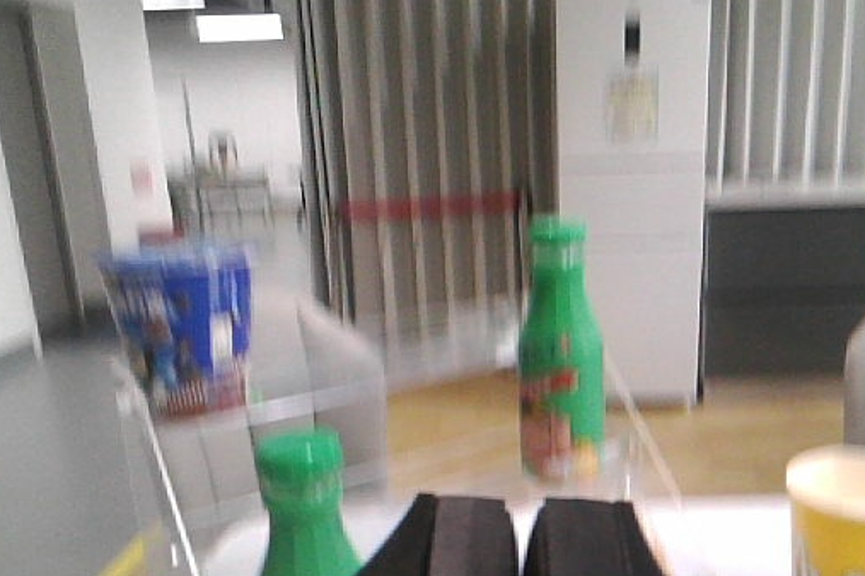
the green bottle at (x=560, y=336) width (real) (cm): 6.0
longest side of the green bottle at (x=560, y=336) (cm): 18.9
